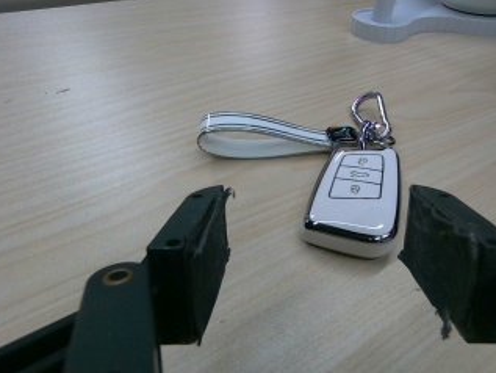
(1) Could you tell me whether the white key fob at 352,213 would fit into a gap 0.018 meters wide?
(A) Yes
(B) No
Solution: (B) No
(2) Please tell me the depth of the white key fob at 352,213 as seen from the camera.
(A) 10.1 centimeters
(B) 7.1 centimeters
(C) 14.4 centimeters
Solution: (C) 14.4 centimeters
